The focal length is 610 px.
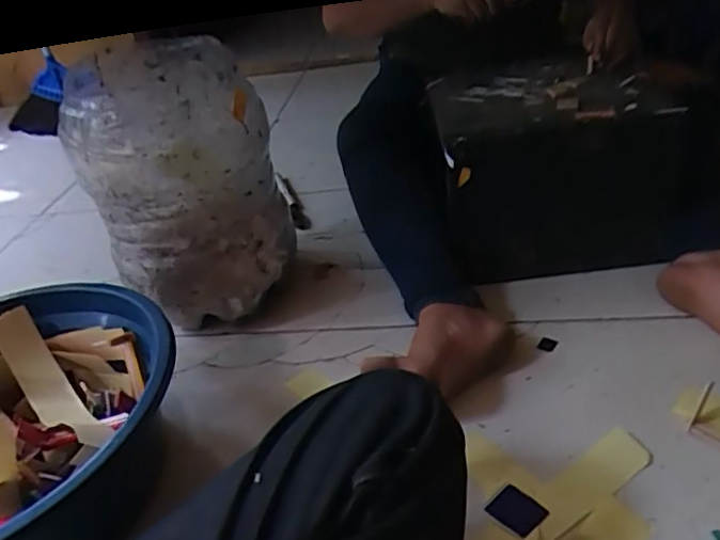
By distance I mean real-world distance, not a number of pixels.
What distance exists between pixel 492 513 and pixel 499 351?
191mm

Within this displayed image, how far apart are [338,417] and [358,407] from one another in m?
0.016

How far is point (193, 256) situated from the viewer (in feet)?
2.679

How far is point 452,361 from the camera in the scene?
652 mm

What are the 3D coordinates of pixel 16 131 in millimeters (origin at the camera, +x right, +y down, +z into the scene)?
(-952, -384, 1695)

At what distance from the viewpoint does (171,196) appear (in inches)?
28.80

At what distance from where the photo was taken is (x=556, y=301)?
2.461 ft

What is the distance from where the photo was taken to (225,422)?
724mm

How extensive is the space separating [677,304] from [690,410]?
0.517 ft

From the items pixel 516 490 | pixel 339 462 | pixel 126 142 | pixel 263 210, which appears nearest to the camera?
pixel 339 462

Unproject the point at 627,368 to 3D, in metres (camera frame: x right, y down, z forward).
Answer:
(0.282, 0.104, 0.645)

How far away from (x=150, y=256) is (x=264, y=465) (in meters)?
0.438

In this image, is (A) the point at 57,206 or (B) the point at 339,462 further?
(A) the point at 57,206

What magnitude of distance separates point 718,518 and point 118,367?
62.0 cm

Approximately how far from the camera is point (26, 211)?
132.0 cm

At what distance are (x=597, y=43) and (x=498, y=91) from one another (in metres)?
0.141

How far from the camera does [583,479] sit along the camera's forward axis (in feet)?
1.810

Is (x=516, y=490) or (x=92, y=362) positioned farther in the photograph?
(x=92, y=362)

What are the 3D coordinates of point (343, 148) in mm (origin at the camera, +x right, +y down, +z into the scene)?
(-29, -210, 1060)

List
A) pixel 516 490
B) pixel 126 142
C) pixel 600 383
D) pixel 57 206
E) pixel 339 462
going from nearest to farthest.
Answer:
1. pixel 339 462
2. pixel 516 490
3. pixel 600 383
4. pixel 126 142
5. pixel 57 206

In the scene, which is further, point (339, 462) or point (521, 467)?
point (521, 467)

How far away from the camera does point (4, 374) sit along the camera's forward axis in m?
0.685

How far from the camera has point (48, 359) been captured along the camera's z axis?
27.76 inches
